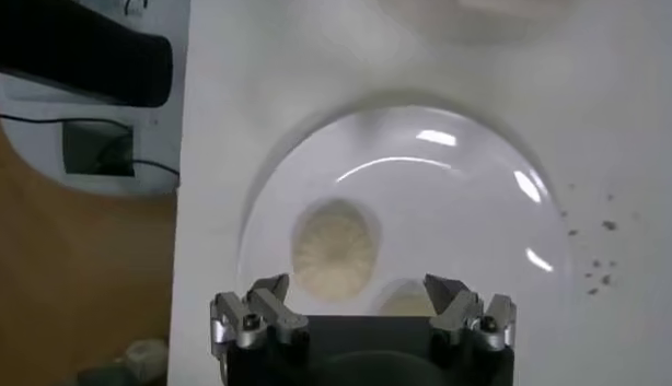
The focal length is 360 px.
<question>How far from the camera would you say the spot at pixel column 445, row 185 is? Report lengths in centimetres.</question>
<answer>35.8 cm</answer>
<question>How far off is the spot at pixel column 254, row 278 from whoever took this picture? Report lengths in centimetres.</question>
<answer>34.0 cm</answer>
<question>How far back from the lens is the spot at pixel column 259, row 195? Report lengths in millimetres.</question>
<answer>336 mm</answer>
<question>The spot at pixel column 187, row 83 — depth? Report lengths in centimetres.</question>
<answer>36.3 cm</answer>
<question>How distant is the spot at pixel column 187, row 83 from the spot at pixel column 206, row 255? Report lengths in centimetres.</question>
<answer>17.4 cm</answer>
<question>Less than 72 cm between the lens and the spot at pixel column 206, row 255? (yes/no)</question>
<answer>yes</answer>
